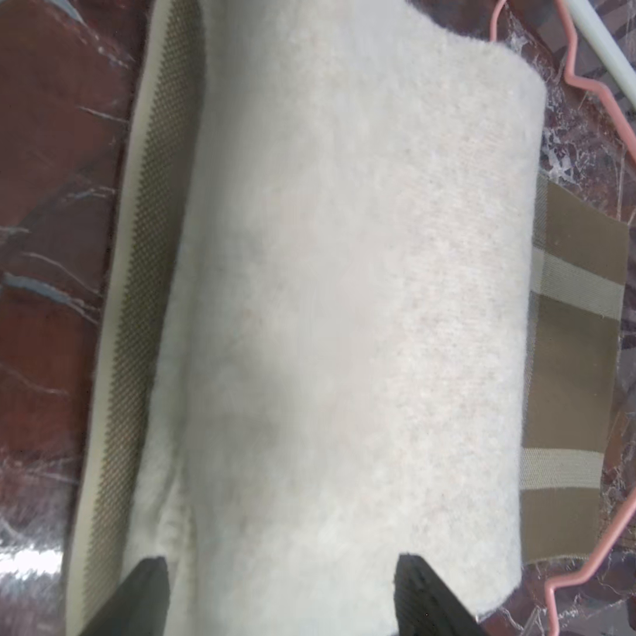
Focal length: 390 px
Question: Looking down the gripper's axis, how far ahead of the tips is the fabric located at [357, 304]?
Options: 35.0 centimetres | 70.7 centimetres | 17.3 centimetres | 8.5 centimetres
Answer: 8.5 centimetres

Question: Left or right of the claw is the fabric located at [357, 304]?
Options: right | left
Answer: right

Question: As viewed from the wrist camera, by how much is the fabric located at [357, 304] above or below the gripper's line?
Options: down 3.2 centimetres | up 3.2 centimetres
Answer: up 3.2 centimetres

